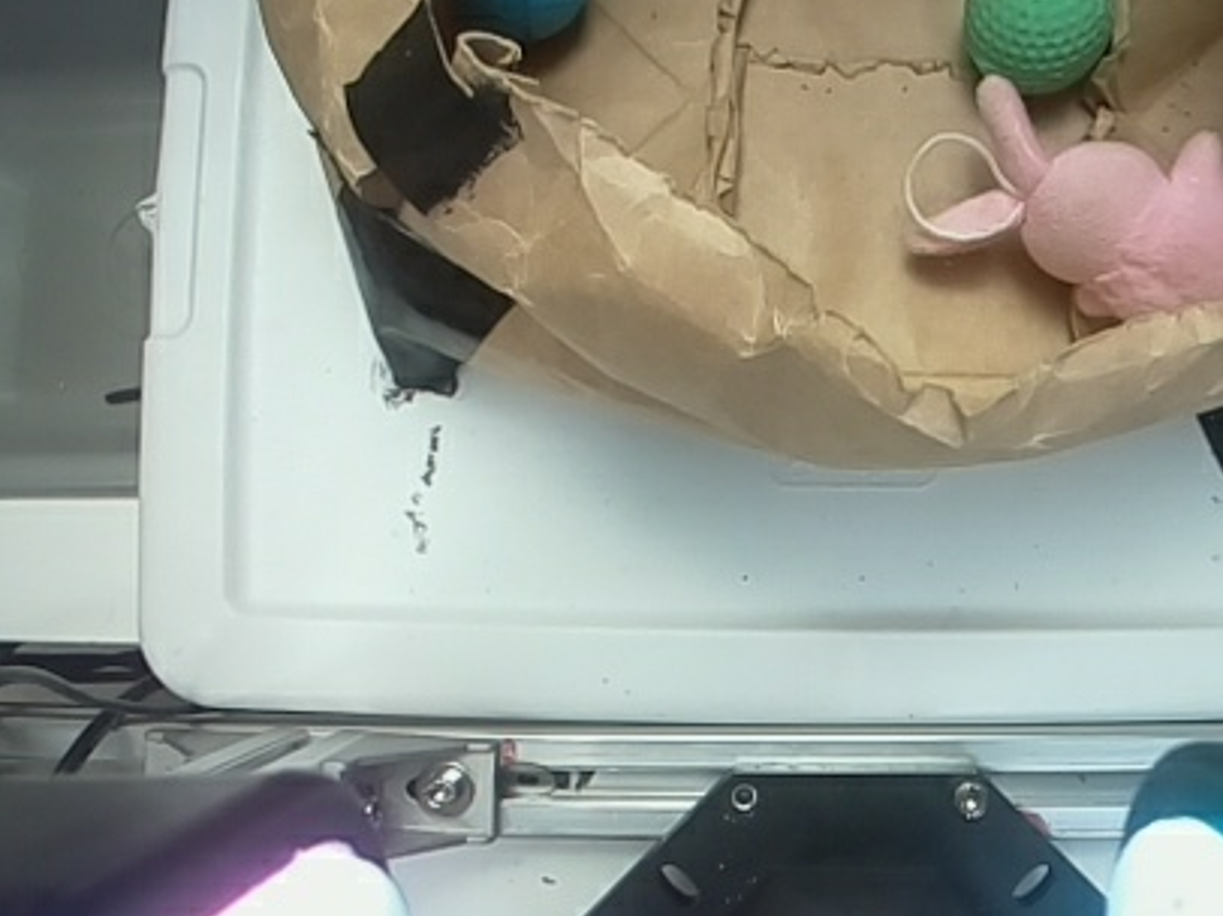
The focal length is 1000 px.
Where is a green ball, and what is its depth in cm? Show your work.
Pixel: (1043, 13)
Edges: (965, 16), (1113, 16)
Span in the image = 1113 - 965 = 148 px
Physical span ~ 4.0 cm
Depth = focal length * physical span / span in the image = 1000 * 4.0 / 148 = 27.0 cm
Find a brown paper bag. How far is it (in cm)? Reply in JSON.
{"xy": [712, 263], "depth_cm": 17.0}
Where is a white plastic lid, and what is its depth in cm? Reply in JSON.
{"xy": [829, 561], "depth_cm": 28.6}
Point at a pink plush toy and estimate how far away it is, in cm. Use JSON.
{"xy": [1128, 218], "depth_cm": 26.1}
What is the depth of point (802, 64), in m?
0.29
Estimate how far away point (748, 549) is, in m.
0.29
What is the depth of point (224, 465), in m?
0.29
